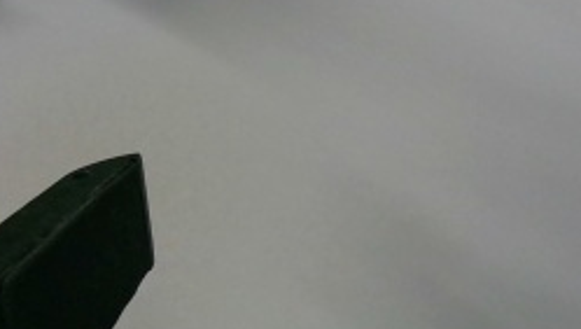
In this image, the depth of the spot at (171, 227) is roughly 20.8 cm.
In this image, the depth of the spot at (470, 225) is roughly 17.3 cm.
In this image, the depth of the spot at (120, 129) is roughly 25.3 cm.
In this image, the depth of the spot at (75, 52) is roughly 30.5 cm.
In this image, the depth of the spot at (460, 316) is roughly 15.6 cm.
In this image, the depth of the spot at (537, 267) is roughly 15.8 cm.
